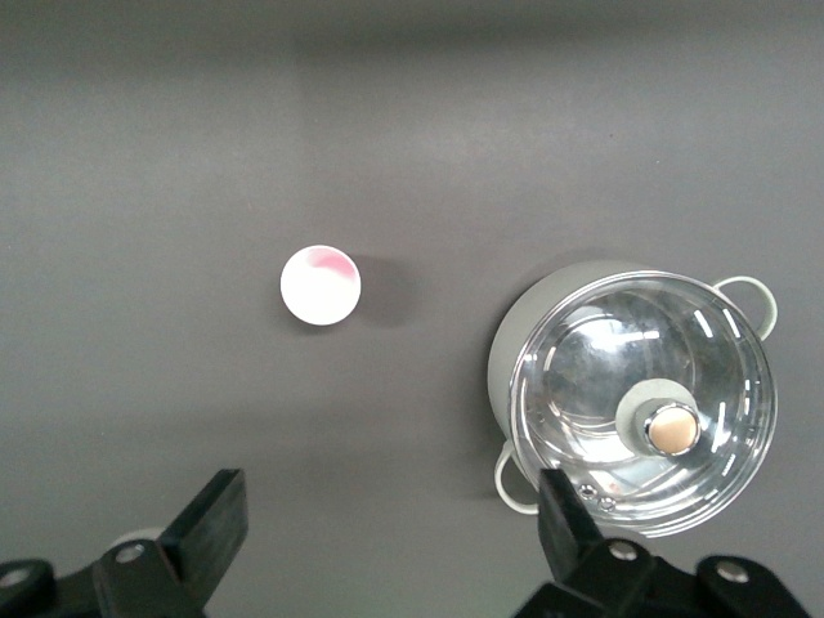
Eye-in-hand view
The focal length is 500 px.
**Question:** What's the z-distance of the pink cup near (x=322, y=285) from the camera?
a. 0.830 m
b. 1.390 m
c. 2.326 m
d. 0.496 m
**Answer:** d

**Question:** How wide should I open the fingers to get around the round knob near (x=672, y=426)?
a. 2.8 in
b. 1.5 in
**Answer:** b

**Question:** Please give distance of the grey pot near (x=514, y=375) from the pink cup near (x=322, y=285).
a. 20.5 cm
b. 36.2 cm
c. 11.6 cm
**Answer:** a

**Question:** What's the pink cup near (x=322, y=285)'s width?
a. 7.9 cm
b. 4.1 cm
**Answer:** a

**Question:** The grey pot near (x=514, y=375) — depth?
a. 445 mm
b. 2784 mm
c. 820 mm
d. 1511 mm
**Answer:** a

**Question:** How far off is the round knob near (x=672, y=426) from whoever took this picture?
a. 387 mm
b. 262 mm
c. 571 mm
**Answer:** a

